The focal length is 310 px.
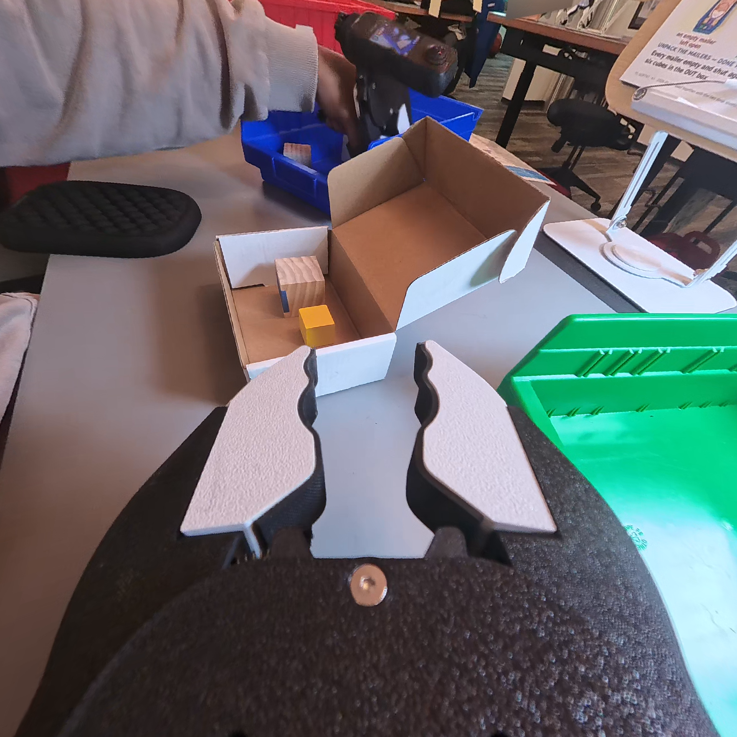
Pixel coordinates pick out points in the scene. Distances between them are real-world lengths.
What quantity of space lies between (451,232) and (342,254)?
0.321ft

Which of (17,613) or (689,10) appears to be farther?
(689,10)

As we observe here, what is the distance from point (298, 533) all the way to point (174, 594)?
22 millimetres

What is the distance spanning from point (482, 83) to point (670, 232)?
4350mm

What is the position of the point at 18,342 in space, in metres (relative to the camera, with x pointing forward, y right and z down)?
(0.236, -0.267, -0.020)

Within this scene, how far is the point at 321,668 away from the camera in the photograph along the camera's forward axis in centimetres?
4.1

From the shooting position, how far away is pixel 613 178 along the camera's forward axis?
2.862 m

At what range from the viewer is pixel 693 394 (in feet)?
0.860

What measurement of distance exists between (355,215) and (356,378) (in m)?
0.166

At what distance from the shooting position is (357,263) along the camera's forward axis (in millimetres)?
270

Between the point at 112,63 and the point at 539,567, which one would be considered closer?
the point at 539,567

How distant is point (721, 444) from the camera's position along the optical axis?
260 millimetres

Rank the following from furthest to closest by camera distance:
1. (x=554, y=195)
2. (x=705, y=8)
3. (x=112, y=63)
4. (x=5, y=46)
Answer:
(x=554, y=195), (x=705, y=8), (x=112, y=63), (x=5, y=46)

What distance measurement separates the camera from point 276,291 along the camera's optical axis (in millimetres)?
314

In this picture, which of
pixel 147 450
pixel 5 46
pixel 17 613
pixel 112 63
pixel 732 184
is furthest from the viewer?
pixel 732 184

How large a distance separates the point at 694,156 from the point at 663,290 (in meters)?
1.344

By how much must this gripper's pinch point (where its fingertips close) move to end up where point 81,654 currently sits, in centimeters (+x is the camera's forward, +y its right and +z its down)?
(-9.9, -4.2, 5.0)

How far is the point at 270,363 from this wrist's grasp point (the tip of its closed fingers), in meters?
0.078

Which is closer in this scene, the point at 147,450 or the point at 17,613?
the point at 17,613

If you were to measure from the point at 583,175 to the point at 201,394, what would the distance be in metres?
3.744

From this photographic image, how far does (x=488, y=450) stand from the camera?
0.078 metres

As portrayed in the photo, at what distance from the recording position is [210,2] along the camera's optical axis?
295 millimetres

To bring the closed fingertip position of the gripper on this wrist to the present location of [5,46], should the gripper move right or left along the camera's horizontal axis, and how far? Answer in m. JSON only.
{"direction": "left", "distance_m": 0.281}

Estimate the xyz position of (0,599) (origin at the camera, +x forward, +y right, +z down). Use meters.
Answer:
(0.153, -0.182, 0.114)

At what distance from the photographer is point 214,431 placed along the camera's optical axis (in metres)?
0.084

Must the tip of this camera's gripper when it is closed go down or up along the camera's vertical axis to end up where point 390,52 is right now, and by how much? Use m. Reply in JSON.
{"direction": "up", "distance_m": 0.303}

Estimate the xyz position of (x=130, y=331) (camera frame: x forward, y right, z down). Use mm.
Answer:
(264, -203, -32)
